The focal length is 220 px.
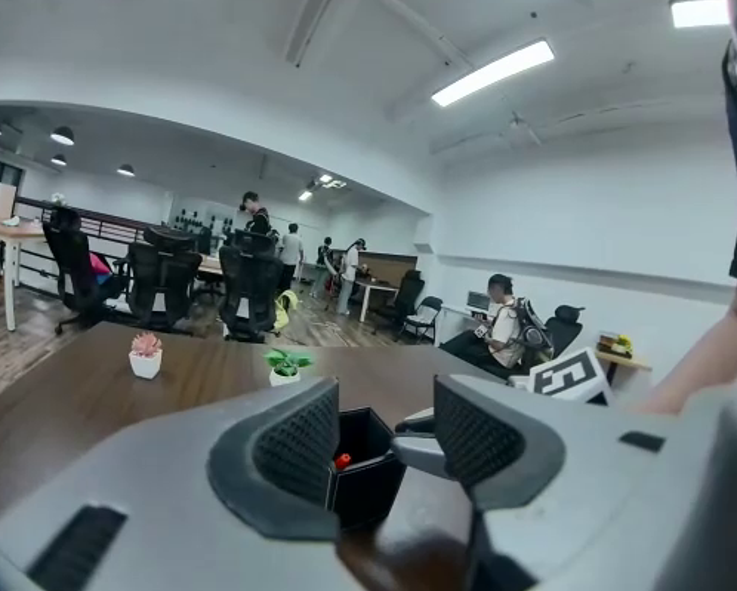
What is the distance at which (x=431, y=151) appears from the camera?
124.24 inches

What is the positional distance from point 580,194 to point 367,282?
12.351 feet

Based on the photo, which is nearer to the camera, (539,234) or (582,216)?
(582,216)

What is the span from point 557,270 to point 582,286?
13.72 inches

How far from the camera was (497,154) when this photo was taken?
100.06 inches

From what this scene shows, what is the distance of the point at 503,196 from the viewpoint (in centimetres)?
253.1

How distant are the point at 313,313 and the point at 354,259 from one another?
1.29 meters

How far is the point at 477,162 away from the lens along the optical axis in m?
2.85

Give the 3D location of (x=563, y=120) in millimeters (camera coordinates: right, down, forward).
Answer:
(2088, -1818, 1431)

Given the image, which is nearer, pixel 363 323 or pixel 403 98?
pixel 403 98

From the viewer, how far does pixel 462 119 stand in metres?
2.35

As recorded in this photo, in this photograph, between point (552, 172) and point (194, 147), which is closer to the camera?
point (552, 172)

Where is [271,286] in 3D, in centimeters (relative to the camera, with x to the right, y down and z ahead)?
(-77.0, -5.9, 171.2)

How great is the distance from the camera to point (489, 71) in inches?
44.42

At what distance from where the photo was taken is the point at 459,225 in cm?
319.2

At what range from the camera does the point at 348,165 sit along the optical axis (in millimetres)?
2640

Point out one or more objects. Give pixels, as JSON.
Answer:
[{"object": "holder", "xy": [366, 485]}]

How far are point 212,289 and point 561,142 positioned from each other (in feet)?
18.45
